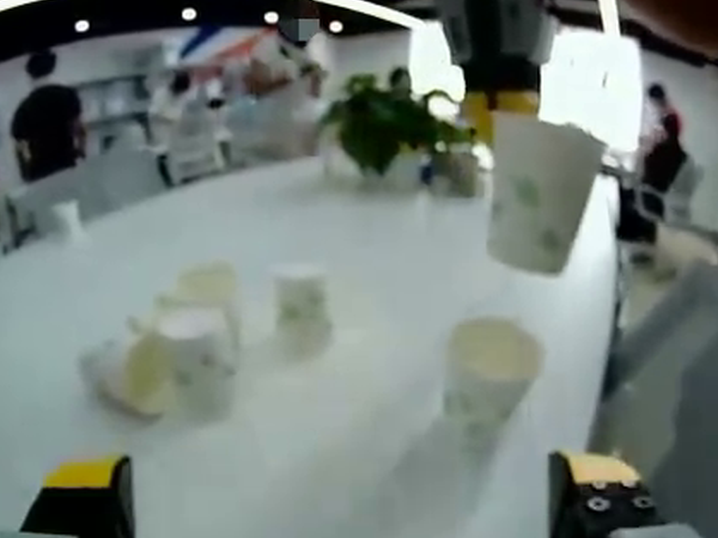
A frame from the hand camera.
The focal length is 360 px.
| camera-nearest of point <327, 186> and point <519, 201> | point <519, 201> |
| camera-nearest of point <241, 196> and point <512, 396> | point <512, 396> |
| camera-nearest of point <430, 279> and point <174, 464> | point <174, 464> |
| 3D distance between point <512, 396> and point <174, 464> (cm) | 26.7 |
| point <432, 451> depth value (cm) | 26.5 |
